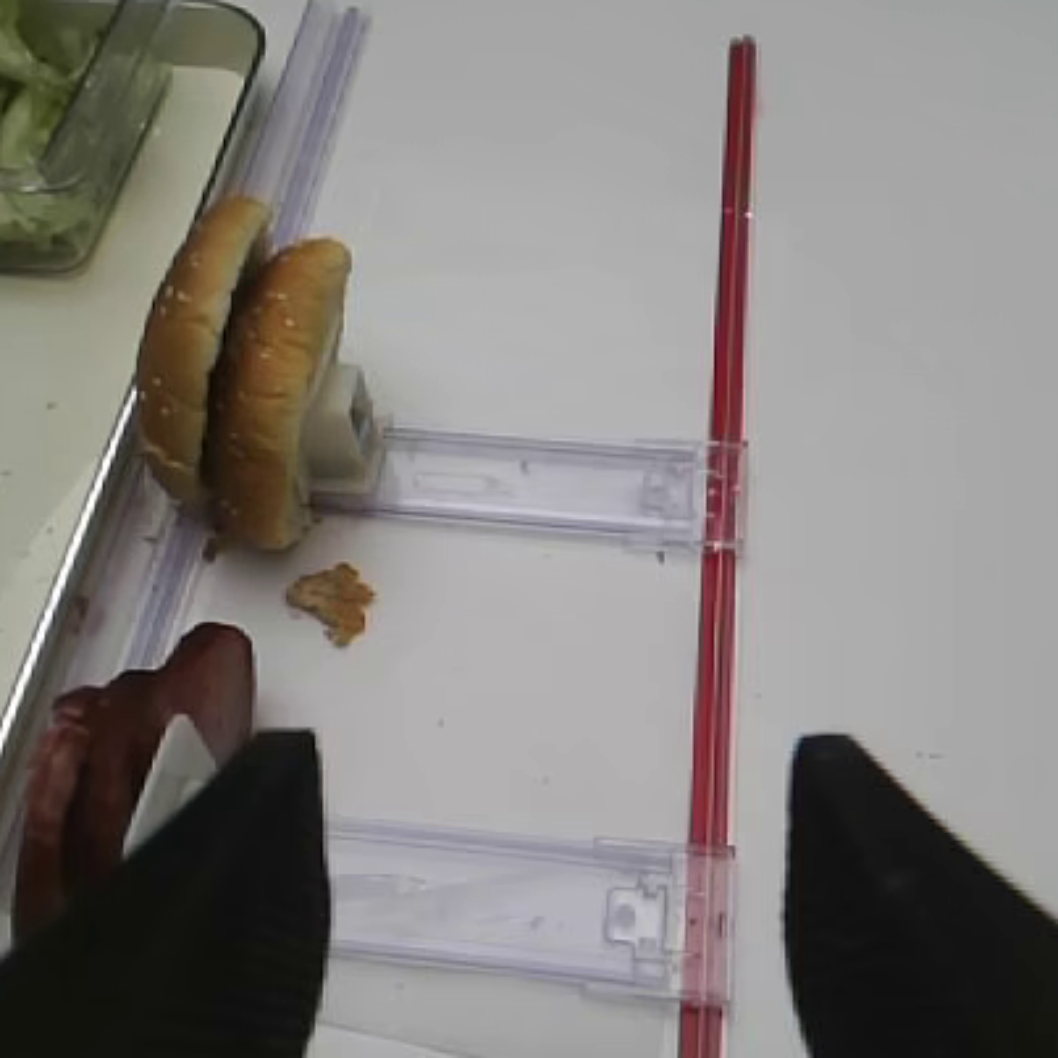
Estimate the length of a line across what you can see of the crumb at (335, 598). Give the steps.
True span ≈ 2.4 cm
Endpoints: (309, 576), (367, 626)
Span in the image = sqrt((367 - 309)^2 + (626 - 576)^2) = 77 px
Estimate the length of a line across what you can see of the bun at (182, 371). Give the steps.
True span ≈ 7.7 cm
Endpoints: (157, 480), (224, 199)
Span in the image = sqrt((224 - 157)^2 + (480 - 199)^2) = 289 px
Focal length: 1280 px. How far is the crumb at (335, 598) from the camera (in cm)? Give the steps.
Distance from the camera = focal length * true span / span in the image = 1280 * 2.4 / 77 = 39.9 cm
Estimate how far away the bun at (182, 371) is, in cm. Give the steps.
Distance from the camera = focal length * true span / span in the image = 1280 * 7.7 / 289 = 34.1 cm
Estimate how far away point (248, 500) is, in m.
0.350
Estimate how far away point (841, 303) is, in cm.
44.6
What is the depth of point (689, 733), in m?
0.354
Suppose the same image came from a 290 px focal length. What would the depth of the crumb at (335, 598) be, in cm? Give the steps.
Distance from the camera = focal length * true span / span in the image = 290 * 2.4 / 77 = 9.0 cm
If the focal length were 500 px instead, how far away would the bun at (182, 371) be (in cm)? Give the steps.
Distance from the camera = focal length * true span / span in the image = 500 * 7.7 / 289 = 13.3 cm
